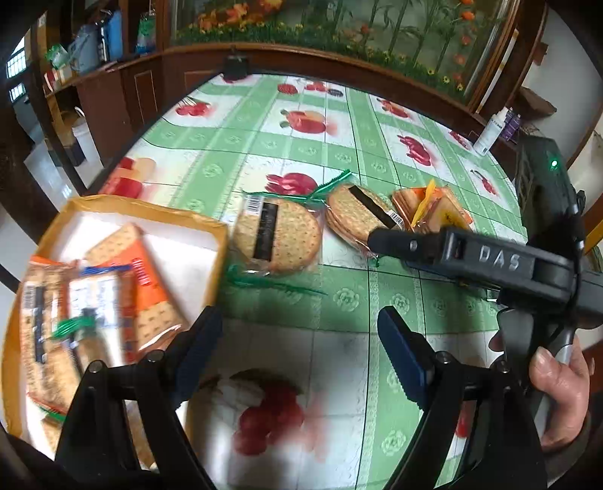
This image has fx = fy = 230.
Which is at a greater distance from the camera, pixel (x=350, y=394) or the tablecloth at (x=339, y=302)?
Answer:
the tablecloth at (x=339, y=302)
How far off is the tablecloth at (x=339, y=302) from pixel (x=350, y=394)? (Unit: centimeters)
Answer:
7.6 centimeters
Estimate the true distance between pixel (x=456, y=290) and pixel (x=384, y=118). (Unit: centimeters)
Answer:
36.8 centimeters
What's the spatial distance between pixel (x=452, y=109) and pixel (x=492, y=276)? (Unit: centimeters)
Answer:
141.4 centimeters
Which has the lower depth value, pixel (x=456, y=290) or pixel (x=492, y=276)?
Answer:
pixel (x=492, y=276)
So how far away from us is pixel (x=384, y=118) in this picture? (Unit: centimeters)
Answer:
40.1 centimeters
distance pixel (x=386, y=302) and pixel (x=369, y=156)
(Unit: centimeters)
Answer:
21.4 centimeters
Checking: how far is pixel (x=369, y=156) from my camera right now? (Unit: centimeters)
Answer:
30.4 centimeters
